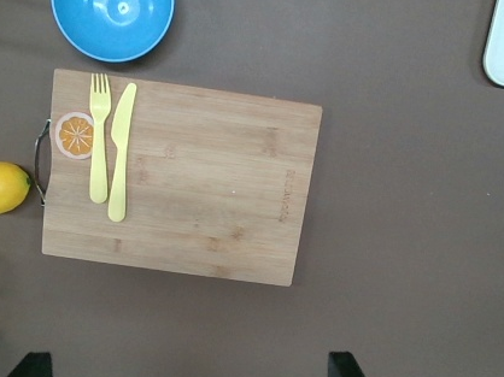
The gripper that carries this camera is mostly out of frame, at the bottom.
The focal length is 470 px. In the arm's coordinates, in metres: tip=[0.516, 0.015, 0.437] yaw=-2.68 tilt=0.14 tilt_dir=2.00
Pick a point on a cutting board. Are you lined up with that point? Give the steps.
Cutting board: pixel (221, 162)
Where the gripper would land: (213, 158)
Offset right in the picture ≈ 0.009 m
Offset up in the picture ≈ -0.004 m
Picture right, in the arm's axes = (cos(yaw), sin(yaw)) = (cos(-2.68), sin(-2.68)) = (-0.895, -0.445)
Picture up, in the arm's axes = (-sin(yaw), cos(yaw)) = (0.445, -0.895)
Move = offset right × picture right + offset up × picture up = 0.009 × (-0.895, -0.445) + (-0.004) × (0.445, -0.895) = (-0.010, 0.000) m
Target = tip + move = (0.516, 0.015) + (-0.010, 0.000) = (0.506, 0.015) m
Length of the move = √((-0.010)² + 0.000²) = 0.010 m
Lined up (within 0.02 m)? 0.010 < 0.02, so yes
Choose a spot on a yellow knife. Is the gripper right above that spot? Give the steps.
Yellow knife: pixel (122, 121)
Where the gripper would land: (213, 158)
Offset right in the picture ≈ -0.111 m
Offset up in the picture ≈ 0.050 m
Picture right, in the arm's axes = (cos(yaw), sin(yaw)) = (cos(-2.68), sin(-2.68)) = (-0.895, -0.445)
Picture up, in the arm's axes = (-sin(yaw), cos(yaw)) = (0.445, -0.895)
Move = offset right × picture right + offset up × picture up = -0.111 × (-0.895, -0.445) + 0.050 × (0.445, -0.895) = (0.122, 0.005) m
Target = tip + move = (0.516, 0.015) + (0.122, 0.005) = (0.638, 0.020) m
Length of the move = √(0.122² + 0.005²) = 0.122 m
Lined up (within 0.02 m)? 0.122 ≥ 0.02, so no
